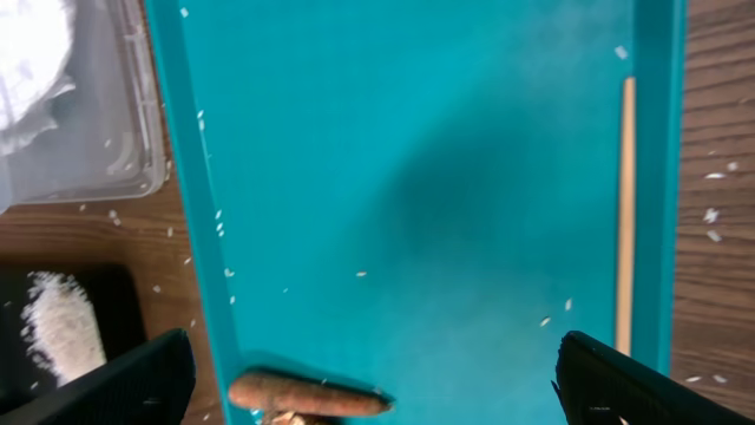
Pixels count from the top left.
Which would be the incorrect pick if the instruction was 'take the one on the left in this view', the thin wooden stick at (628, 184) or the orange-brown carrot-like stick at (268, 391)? the thin wooden stick
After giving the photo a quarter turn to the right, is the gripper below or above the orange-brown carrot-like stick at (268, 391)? below
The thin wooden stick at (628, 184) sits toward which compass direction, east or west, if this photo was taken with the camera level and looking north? east
